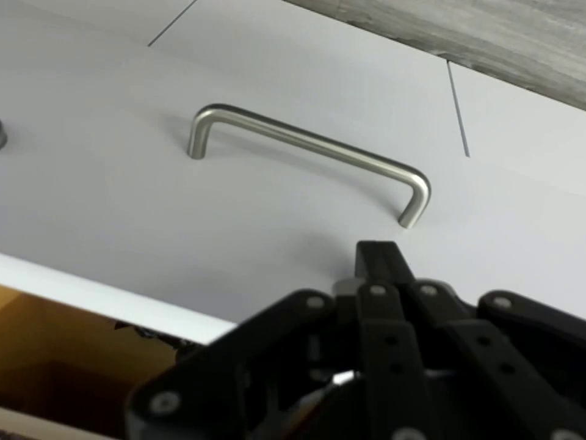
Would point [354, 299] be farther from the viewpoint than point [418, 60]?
No.
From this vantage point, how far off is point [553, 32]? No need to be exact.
Around 83 centimetres.
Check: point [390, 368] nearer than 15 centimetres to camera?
Yes.
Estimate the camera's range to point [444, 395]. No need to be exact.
Around 9 centimetres.
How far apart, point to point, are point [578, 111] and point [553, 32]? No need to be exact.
Around 15 centimetres.
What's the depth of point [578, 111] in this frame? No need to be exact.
Around 85 centimetres.
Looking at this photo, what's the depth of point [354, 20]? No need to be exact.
Around 86 centimetres.
